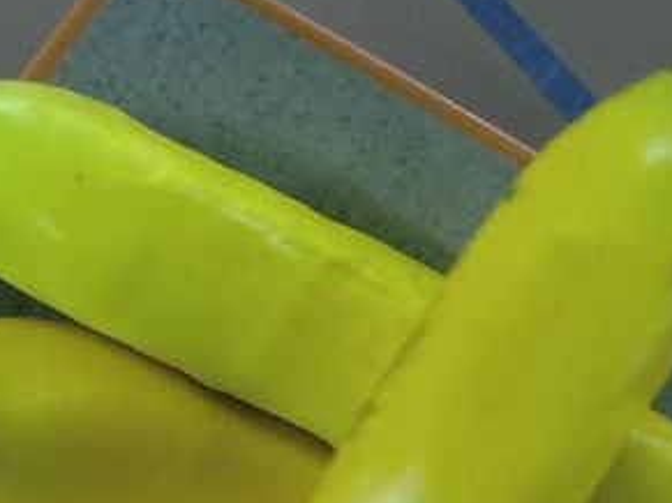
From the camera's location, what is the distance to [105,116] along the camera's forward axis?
184 mm

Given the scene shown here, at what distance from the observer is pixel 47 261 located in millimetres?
180

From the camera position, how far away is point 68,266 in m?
0.180

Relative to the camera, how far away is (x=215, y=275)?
183mm

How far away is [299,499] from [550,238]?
2.82 inches

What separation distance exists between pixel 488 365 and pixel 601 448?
0.063 ft

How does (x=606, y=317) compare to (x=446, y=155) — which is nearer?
(x=606, y=317)

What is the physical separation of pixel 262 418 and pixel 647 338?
7.4 centimetres

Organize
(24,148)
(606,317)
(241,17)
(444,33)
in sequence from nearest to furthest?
(606,317) < (24,148) < (241,17) < (444,33)

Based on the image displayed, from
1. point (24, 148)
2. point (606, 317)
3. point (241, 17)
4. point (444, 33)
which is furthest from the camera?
point (444, 33)

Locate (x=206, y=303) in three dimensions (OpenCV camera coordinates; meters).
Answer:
(-0.022, 0.009, 0.183)

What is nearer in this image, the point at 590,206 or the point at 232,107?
the point at 590,206

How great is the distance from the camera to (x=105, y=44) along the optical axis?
202 millimetres

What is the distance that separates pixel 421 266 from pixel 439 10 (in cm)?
9.9

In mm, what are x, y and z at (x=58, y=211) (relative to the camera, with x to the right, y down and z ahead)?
(-46, -7, 177)

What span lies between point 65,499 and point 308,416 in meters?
0.042

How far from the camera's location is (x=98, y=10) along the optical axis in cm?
20.0

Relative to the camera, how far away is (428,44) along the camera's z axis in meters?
0.274

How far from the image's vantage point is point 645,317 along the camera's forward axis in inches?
5.49

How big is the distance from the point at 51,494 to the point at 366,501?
0.056 m

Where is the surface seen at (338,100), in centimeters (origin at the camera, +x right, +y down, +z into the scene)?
(0.0, -3.0, 20.9)

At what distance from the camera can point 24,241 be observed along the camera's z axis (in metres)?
0.179

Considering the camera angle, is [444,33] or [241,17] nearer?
[241,17]
